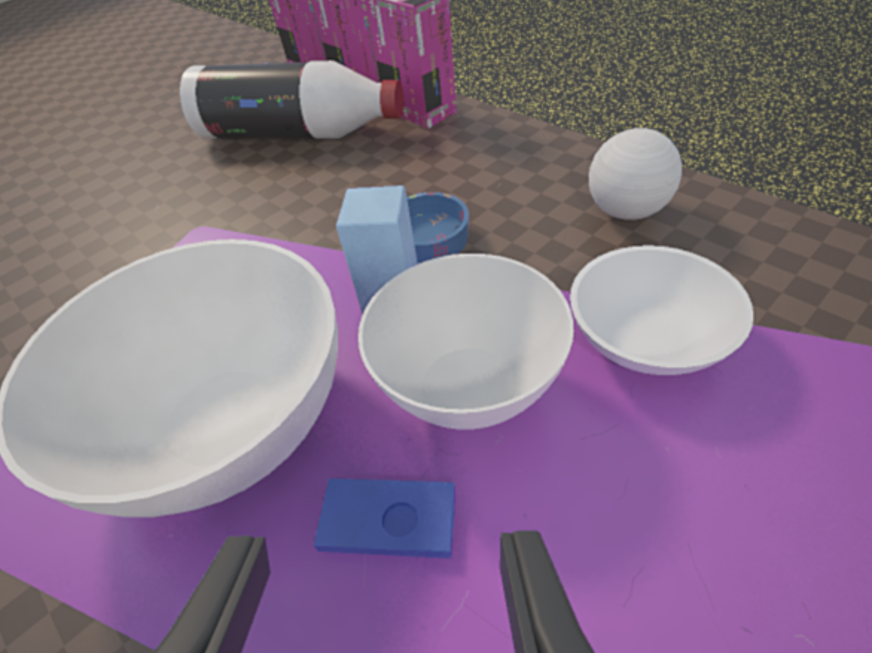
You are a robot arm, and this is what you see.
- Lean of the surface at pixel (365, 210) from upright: 90°
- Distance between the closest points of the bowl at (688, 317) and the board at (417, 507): 10 centimeters
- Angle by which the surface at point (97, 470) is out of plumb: 39°
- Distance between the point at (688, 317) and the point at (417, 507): 18 centimeters
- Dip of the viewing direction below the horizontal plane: 47°
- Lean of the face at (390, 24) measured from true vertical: 0°
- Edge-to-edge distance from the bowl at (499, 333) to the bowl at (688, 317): 2 centimeters
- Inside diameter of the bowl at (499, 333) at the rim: 10 centimeters
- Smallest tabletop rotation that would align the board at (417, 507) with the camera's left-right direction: 4°
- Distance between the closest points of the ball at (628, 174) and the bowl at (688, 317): 4 centimeters
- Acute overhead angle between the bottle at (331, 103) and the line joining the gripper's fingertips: 13°
